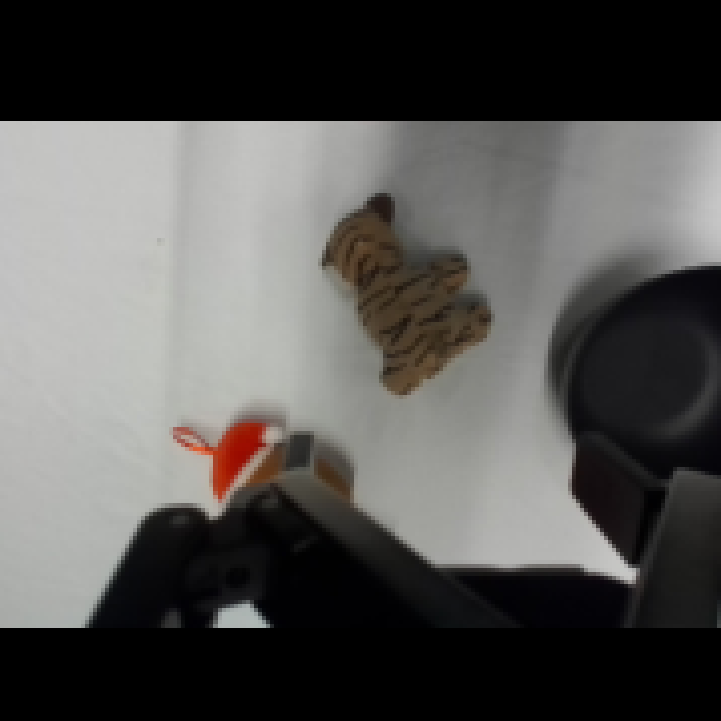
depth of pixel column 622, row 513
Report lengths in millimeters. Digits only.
123
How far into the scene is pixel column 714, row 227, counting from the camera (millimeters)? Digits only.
385
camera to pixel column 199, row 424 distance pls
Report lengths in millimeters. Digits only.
423
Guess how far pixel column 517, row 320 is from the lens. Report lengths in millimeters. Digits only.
401
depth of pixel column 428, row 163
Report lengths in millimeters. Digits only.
380
